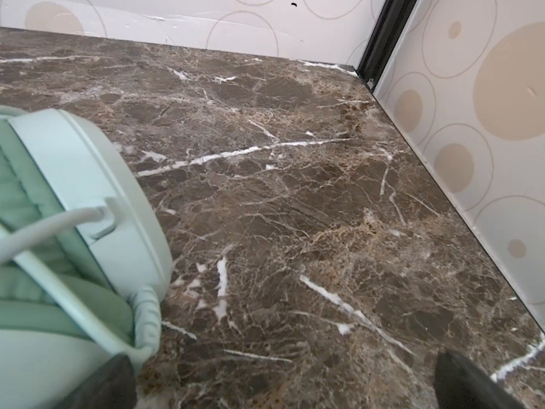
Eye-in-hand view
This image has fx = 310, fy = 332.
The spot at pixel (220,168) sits 26.3 centimeters from the camera.
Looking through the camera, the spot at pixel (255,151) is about 28.6 centimeters away.
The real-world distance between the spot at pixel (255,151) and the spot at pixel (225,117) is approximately 5.1 centimeters.
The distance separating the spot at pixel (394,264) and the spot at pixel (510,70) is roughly 24.1 centimeters.
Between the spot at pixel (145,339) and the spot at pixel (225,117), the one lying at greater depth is the spot at pixel (225,117).
